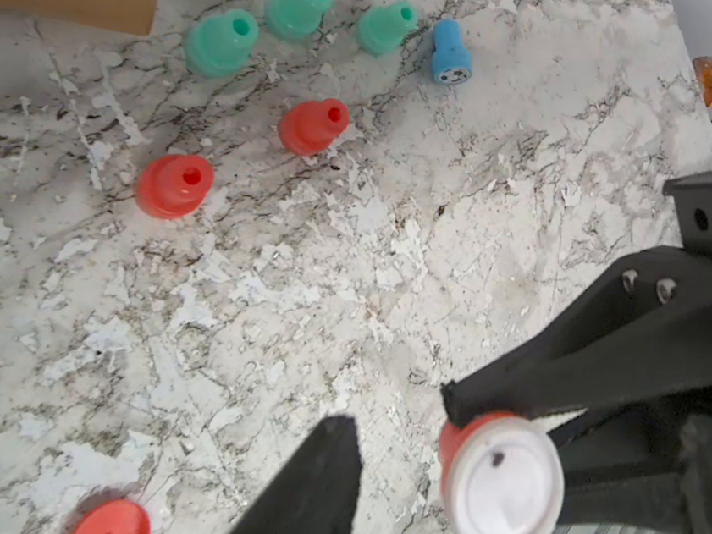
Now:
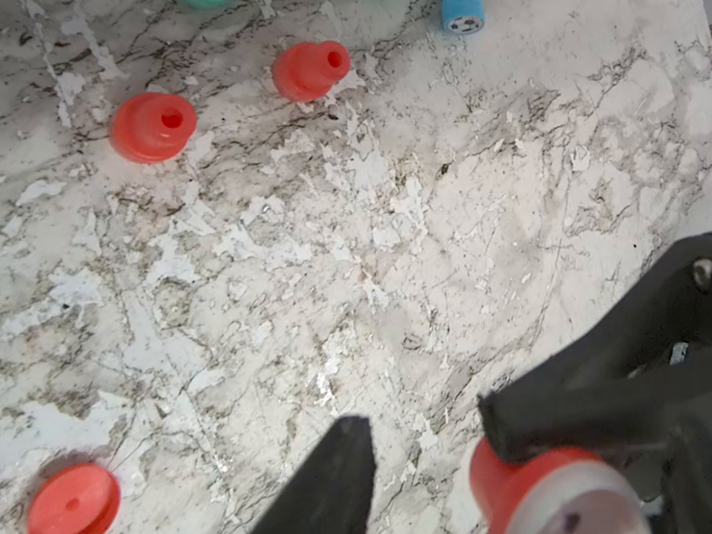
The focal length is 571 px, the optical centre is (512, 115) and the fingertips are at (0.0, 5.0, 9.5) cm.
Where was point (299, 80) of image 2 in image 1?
[303, 136]
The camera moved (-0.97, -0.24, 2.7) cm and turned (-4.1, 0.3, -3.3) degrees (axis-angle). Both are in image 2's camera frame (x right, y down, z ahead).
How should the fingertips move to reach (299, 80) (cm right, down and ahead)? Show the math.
Same point in image 1: (303, 136)
Lens distortion: small
With the camera's turn undone = (303, 136) rotated by (4.1, -0.3, 3.3) degrees = (300, 83)
Parallax in y = 83 − 80 = 3 px, too small to triangulate
Depth by eye ≈ 26.9 cm
Right of the camera ≈ -10.1 cm
Down from the camera ≈ -1.5 cm
From the fingertips = (right, down, depth) − fingertips = (-10.1, -1.5, 26.9) − (0.0, 5.0, 9.5) = (-10.1, -6.5, 17.4) cm
Between the fingers? no
